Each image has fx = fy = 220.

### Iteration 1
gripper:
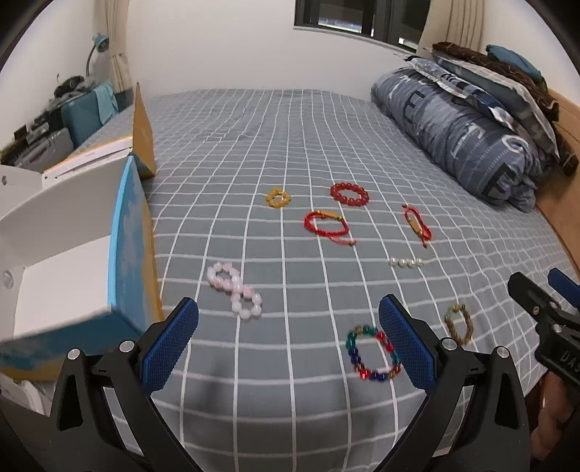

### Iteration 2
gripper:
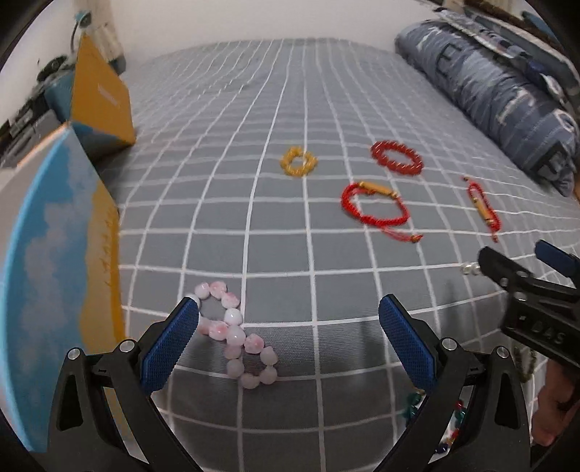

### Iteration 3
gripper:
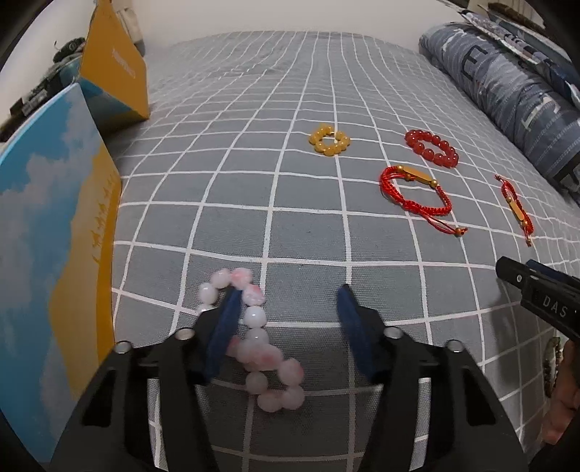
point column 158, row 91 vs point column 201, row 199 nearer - Point column 201, row 199.
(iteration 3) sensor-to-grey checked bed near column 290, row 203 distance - 6.0 inches.
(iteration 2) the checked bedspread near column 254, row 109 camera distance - 13.6 inches.
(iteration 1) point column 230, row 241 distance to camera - 11.4 inches.
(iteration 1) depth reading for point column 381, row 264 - 11.1 inches.
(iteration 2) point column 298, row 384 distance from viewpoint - 4.7 inches.
